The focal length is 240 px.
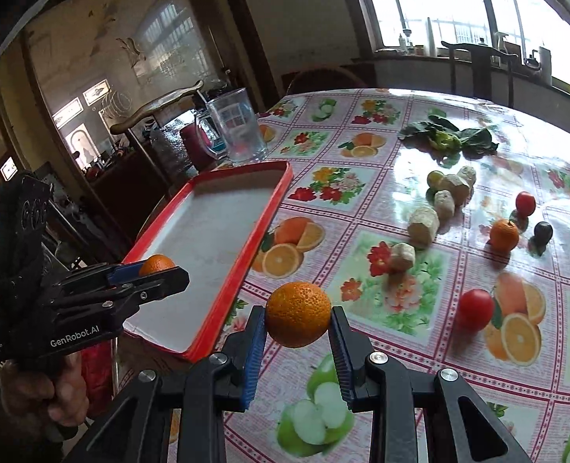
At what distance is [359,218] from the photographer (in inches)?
10.45

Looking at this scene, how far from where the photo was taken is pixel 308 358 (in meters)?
0.17

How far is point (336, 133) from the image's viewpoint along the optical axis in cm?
44.6

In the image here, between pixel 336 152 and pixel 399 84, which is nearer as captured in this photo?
pixel 336 152

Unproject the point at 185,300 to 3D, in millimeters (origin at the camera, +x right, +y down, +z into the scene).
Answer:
(-114, 76, 250)

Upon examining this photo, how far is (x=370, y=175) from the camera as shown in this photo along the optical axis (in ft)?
1.05

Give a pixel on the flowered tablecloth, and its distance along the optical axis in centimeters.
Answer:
(407, 314), 16.8 centimeters

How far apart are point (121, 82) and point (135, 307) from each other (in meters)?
4.50

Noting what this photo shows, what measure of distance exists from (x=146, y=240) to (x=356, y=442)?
1.228 feet

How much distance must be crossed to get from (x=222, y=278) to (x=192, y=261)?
0.07 meters

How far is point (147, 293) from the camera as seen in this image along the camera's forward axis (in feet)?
0.45

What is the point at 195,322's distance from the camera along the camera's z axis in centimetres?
22.3

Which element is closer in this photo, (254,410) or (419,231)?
(254,410)

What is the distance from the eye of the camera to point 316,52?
4.694ft

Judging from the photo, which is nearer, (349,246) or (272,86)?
(349,246)

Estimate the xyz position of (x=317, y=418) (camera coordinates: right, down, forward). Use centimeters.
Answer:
(2.2, 13.0, 13.1)

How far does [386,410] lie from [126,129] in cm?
92.9

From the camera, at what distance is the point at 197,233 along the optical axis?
33.9 centimetres
